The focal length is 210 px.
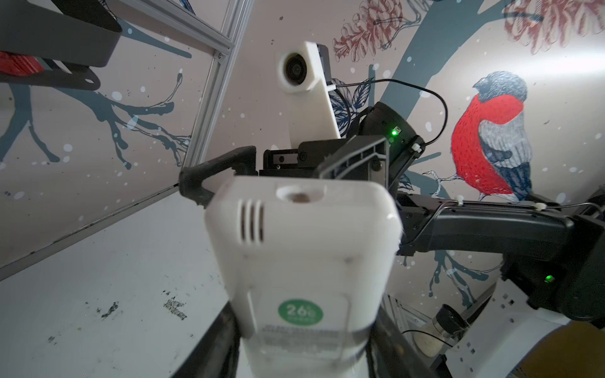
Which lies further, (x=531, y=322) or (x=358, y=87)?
(x=358, y=87)

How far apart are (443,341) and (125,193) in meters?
0.86

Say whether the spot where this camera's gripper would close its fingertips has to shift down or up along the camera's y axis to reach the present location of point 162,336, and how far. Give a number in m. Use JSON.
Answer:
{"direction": "down", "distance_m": 0.180}

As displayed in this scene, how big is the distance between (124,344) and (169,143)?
0.43 m

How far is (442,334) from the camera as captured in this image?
55.5cm

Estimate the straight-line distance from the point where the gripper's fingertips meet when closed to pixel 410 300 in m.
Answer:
0.79

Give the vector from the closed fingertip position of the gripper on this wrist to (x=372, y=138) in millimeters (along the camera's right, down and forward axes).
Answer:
(47, -78, 44)

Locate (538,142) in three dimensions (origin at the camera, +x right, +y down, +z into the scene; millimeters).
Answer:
(574, -93, 513)

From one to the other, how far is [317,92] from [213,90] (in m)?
0.54

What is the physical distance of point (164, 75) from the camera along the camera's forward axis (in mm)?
462

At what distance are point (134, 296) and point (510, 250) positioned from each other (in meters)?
0.56

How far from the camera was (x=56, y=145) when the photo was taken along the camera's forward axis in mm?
339

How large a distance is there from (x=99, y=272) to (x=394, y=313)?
748mm

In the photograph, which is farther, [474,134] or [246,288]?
[474,134]

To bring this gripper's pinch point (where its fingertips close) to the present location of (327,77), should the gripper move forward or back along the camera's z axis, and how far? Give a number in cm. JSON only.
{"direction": "forward", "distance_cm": 8.2}

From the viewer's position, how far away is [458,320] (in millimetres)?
549

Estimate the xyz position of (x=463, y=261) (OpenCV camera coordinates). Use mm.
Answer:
(491, 218, 640)

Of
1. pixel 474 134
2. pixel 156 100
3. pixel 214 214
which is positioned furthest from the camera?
pixel 474 134

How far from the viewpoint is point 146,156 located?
52.2 cm

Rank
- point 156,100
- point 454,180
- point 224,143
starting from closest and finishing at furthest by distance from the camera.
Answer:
1. point 156,100
2. point 454,180
3. point 224,143

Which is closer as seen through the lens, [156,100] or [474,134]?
[156,100]

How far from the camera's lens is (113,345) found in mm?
308

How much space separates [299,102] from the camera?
0.590ft

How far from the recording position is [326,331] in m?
0.07

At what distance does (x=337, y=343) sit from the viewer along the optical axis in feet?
0.25

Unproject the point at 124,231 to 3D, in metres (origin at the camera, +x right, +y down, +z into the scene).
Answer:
(-0.381, 0.095, 0.457)

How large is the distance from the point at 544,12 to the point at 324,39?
0.46 meters
